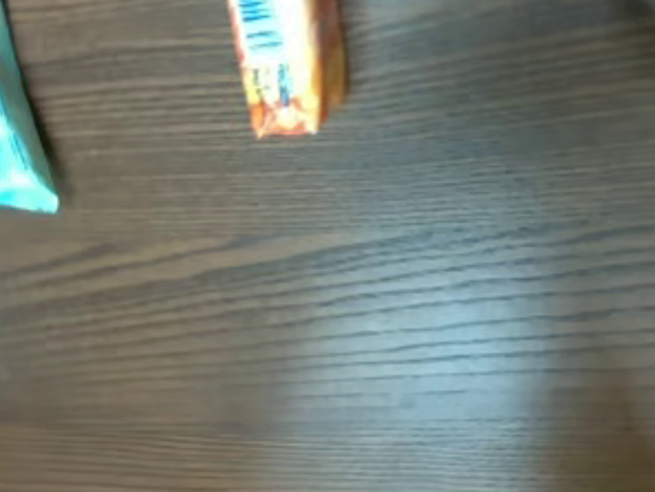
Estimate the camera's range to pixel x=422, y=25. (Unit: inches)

About 10.7 inches

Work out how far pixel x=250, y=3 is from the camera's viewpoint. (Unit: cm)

About 22.9 centimetres

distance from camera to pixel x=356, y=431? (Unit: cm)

About 36.5 centimetres

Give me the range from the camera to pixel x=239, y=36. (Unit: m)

About 0.237 metres

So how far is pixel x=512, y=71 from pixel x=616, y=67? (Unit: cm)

About 3.7 centimetres

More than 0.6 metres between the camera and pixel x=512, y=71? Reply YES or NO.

NO

